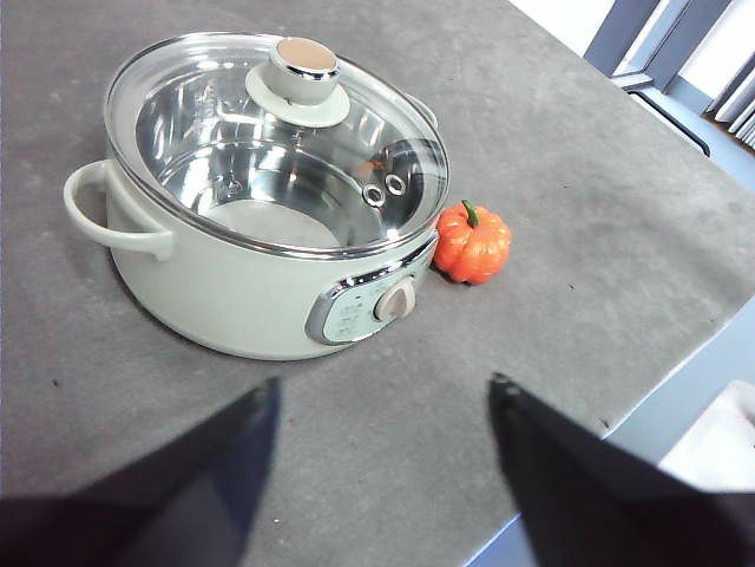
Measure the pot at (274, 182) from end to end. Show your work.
True size ~ 22.9 cm
Endpoints: (105, 122), (426, 271)
Apparent size = sqrt((426 - 105)**2 + (271 - 122)**2) = 354 px
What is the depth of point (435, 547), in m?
0.363
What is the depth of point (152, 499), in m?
0.077
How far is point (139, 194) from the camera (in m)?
0.316
